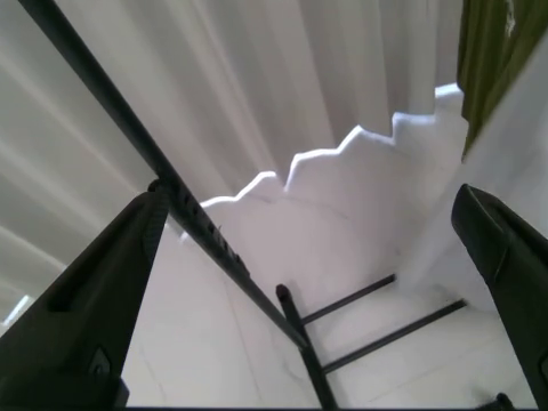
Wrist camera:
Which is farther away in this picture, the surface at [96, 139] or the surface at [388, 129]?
surface at [388, 129]

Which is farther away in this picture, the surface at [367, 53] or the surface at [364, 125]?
surface at [364, 125]

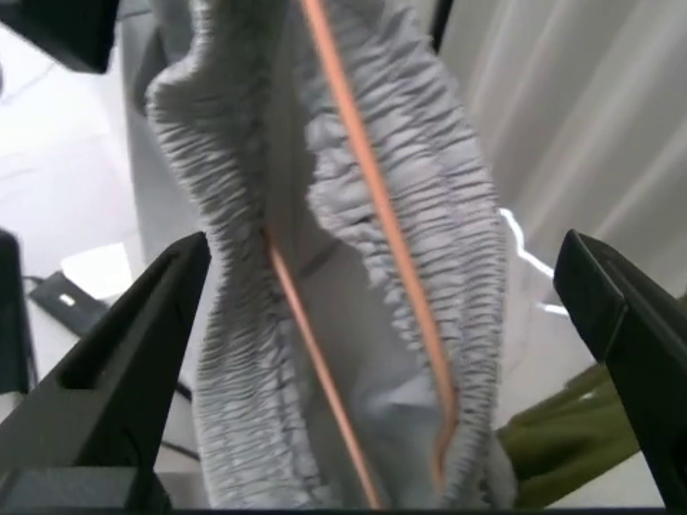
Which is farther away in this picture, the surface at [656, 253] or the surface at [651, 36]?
surface at [656, 253]

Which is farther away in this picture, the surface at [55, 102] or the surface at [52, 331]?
surface at [55, 102]

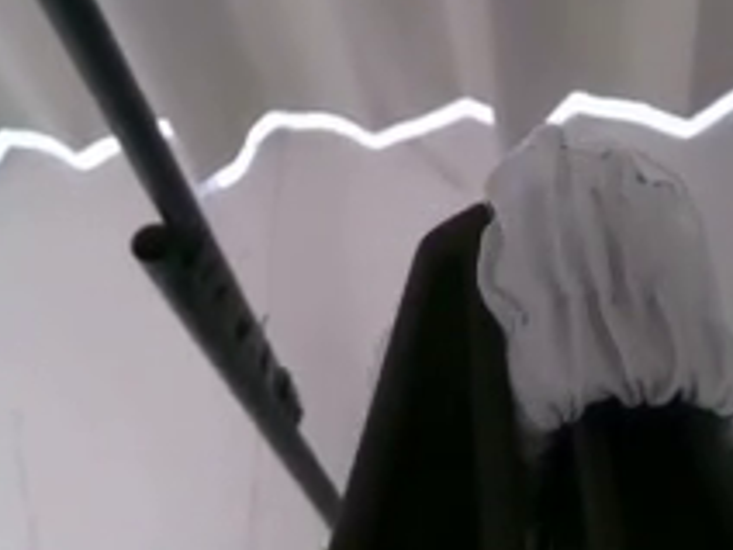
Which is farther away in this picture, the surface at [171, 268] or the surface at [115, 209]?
surface at [115, 209]

